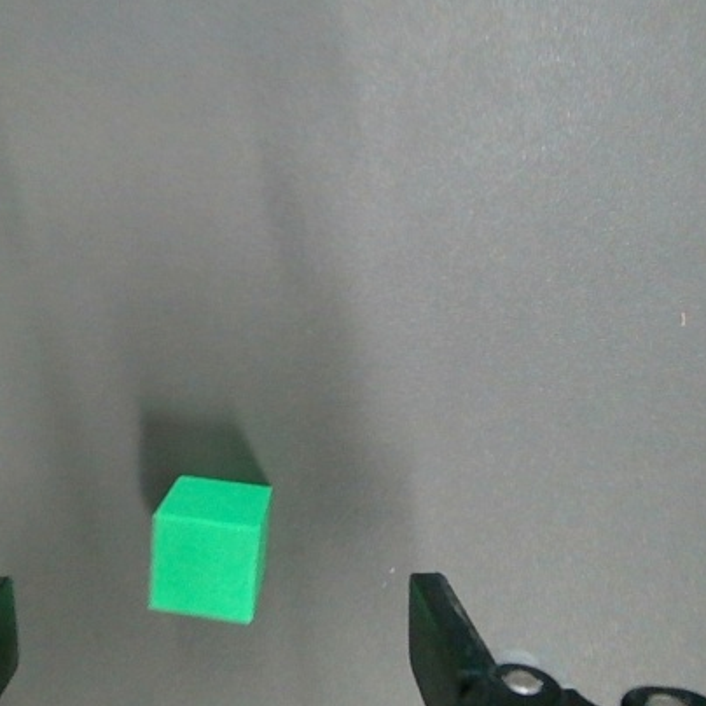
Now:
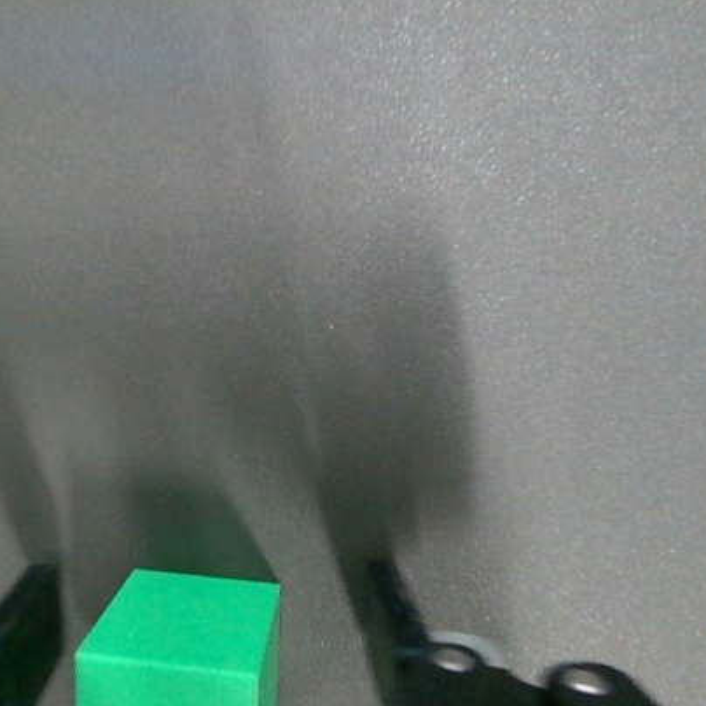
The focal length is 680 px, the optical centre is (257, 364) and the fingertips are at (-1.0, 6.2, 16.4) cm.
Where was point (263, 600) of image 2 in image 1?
[261, 494]
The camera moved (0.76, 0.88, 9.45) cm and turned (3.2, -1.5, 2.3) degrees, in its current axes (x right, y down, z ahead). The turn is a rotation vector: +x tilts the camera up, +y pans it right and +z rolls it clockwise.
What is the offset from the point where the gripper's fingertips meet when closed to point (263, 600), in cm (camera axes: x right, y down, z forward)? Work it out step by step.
In image 1: (261, 494)
Lens distortion: small
Without the rotation = (261, 494) rotated by (-3.2, 1.5, -2.3) degrees = (285, 533)
Parallax in y = 533 − 600 = -67 px
Pixels from centre = 533 − 364 = 169 px
Depth = (focal length × move down − pixels from centre × move ahead) / parallax = (680 × 0.88 − 169 × 9.45) / (-67) = (598.4 − 1597.05) / (-67) = -998.65 / (-67) = 14.9 cm
Right of the camera = (x − centre x) × depth / focal length = (263 − 257) × 14.9 / 680 = 0.1 cm
Down from the camera = (y − centre y) × depth / focal length = (600 − 364) × 14.9 / 680 = 5.2 cm
From the fingertips = (right, down, depth) − fingertips = (0.1, 5.2, 14.9) − (-1.0, 6.2, 16.4) = (1.1, -1.0, -1.5) cm
Would closing now pinch that exact spot? maybe
